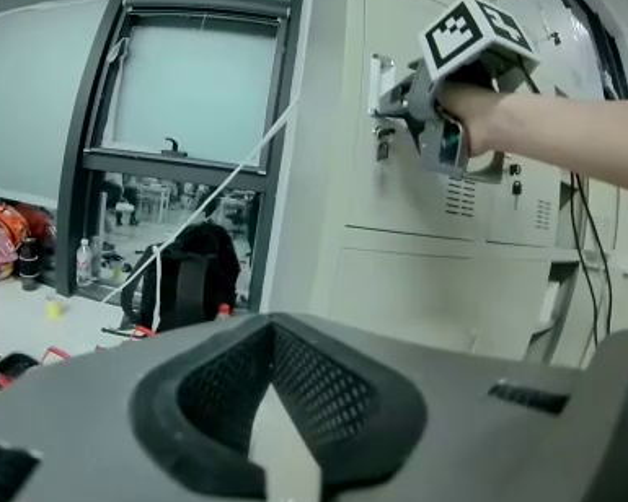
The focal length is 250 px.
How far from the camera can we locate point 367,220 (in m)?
0.360

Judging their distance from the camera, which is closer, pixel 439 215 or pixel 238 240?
pixel 439 215

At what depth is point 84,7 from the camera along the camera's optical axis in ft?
1.767

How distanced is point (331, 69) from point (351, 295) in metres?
0.374

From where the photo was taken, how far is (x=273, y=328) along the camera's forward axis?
10.9 centimetres

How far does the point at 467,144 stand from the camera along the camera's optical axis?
0.673 feet

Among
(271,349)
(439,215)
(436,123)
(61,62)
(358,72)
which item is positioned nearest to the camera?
(271,349)

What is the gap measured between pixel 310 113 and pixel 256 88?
66.2 cm

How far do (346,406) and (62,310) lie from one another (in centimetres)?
125.6

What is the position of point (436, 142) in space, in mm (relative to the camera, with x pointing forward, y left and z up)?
(218, -123, 99)

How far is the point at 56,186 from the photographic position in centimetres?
79.2

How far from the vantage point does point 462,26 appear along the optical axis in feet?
0.471

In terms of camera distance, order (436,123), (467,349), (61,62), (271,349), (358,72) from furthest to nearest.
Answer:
(61,62), (467,349), (358,72), (436,123), (271,349)

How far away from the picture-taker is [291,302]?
0.477 meters

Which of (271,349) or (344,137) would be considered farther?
(344,137)

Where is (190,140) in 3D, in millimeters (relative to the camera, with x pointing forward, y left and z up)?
(918, 544, 477)

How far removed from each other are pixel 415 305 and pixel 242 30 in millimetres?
1304

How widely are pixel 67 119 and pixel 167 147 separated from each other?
23.82 inches

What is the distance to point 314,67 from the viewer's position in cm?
47.4

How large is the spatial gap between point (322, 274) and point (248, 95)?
0.971 metres

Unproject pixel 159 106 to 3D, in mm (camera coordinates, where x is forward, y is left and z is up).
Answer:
(841, 694, 638)

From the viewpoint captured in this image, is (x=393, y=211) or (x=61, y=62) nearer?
(x=393, y=211)

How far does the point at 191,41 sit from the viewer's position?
2.596 ft
